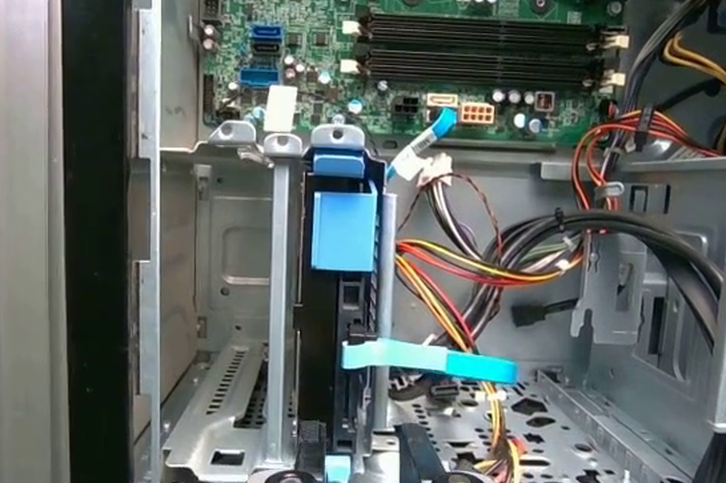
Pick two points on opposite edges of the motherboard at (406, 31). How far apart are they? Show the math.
Real span ≈ 23.8 cm
Edge pixels: (200, 31), (620, 31)
Apparent span = 620 - 200 = 420 px
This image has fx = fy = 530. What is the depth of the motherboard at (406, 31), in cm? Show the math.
Distance = focal length × real span / apparent span = 530 × 23.8 / 420 = 30.0 cm
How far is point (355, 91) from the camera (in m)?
0.307
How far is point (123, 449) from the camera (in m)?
0.166
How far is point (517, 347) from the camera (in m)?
0.344
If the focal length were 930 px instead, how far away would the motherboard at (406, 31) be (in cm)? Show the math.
Distance = focal length × real span / apparent span = 930 × 23.8 / 420 = 52.7 cm
